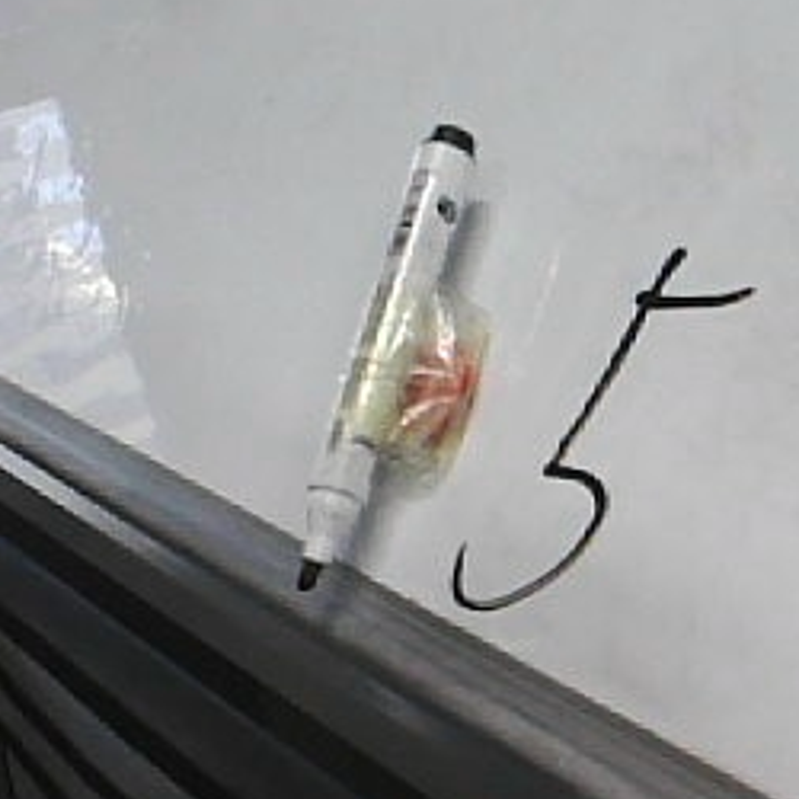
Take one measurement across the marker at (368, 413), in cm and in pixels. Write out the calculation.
Actual span ≈ 12.6 cm
Opposite edges: (314, 583), (459, 130)
Apparent span = √((459 - 314)² + (583 - 130)²) = 476 px
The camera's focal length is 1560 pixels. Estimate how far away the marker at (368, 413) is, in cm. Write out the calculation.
Distance from the camera = focal length × actual span / apparent span = 1560 × 12.6 / 476 = 41.3 cm
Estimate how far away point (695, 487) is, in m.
0.346
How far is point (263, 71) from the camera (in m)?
0.535
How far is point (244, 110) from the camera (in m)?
0.533
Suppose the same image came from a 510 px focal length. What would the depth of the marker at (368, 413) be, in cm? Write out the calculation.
Distance from the camera = focal length × actual span / apparent span = 510 × 12.6 / 476 = 13.5 cm
